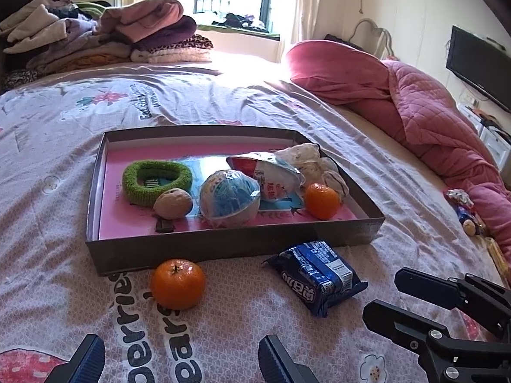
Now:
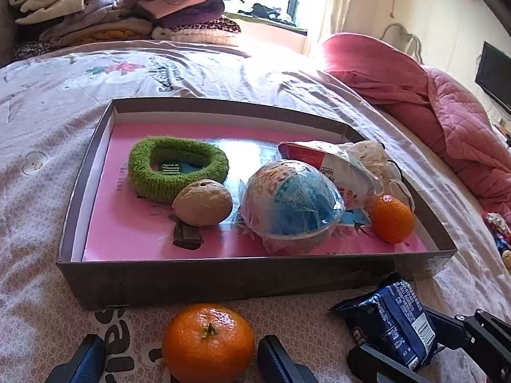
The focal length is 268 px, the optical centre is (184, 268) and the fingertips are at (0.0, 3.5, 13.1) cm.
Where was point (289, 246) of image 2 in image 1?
[224, 222]
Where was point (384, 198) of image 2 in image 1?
[312, 186]
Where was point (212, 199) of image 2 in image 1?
[178, 200]
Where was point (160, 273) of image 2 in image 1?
[147, 244]
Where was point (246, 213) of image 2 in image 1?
[201, 207]
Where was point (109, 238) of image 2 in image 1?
[113, 230]
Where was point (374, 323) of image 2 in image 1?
[293, 264]
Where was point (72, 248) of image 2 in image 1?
[91, 236]
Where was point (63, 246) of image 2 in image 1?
[87, 234]
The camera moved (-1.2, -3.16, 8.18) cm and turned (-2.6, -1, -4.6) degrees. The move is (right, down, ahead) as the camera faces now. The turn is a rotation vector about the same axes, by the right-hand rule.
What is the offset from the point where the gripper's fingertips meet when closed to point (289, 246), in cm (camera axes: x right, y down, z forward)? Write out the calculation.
Match in image 1: (224, 222)
Lens distortion: small
Without the rotation = (224, 222) rotated by (2.6, 1, 4.6) degrees = (233, 213)
Shift in x = 233 - 289 = -56 px
Pixels from centre = 233 - 184 = 49 px
Depth = (focal length * move right - pixels from centre * move ahead) / shift = (268 * (-1.2) - 49 * 8.18) / (-56) = (-321.6 - 400.82) / (-56) = -722.42 / (-56) = 12.9 cm
Right of the camera: about 5.4 cm
Down from the camera: about -1.2 cm
Offset = (right, down, depth) - fingertips = (5.4, -1.2, 12.9) - (0.0, 3.5, 13.1) = (5.4, -4.7, -0.2) cm
Between the fingers? no
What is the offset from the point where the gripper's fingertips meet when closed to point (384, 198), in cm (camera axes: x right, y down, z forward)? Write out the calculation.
Match in image 1: (312, 186)
Lens distortion: too large to triangulate
Depth: about 16.4 cm
Right of the camera: about 16.0 cm
Down from the camera: about -5.6 cm
Offset = (right, down, depth) - fingertips = (16.0, -5.6, 16.4) - (0.0, 3.5, 13.1) = (16.0, -9.1, 3.3) cm
Between the fingers? no
